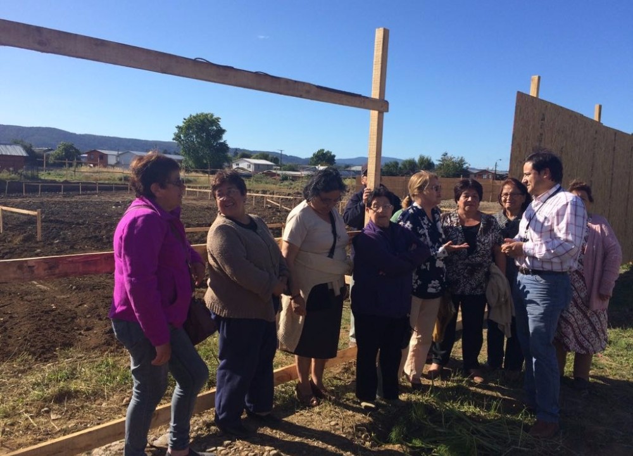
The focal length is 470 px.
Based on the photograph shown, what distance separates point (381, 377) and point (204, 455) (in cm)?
138

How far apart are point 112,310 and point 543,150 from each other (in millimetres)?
2788

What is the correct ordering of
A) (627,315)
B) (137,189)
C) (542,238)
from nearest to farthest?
(137,189)
(542,238)
(627,315)

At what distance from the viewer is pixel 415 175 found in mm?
3766

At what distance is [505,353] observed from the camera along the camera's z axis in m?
4.30

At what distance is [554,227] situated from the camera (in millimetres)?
2883

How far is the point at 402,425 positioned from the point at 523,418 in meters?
0.89

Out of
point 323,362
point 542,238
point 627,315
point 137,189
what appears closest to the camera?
point 137,189

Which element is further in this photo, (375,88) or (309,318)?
(375,88)

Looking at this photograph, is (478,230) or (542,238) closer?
(542,238)

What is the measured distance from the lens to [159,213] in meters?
2.24

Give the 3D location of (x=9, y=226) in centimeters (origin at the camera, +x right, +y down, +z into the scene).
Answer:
(-887, -5, 1362)

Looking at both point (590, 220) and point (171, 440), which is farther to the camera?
point (590, 220)

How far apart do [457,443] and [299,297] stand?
1.33m

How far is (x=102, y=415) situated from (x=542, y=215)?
3251mm

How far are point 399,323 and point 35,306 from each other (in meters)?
5.34

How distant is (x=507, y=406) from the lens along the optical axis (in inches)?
140

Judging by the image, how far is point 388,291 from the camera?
320 centimetres

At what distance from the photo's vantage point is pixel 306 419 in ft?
10.6

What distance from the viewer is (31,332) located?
529 cm

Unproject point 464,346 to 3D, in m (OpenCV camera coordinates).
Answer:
(1.28, 1.03, 4.08)

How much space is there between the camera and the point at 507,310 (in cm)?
390

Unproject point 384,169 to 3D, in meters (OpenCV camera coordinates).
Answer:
(7.35, -6.32, 50.84)
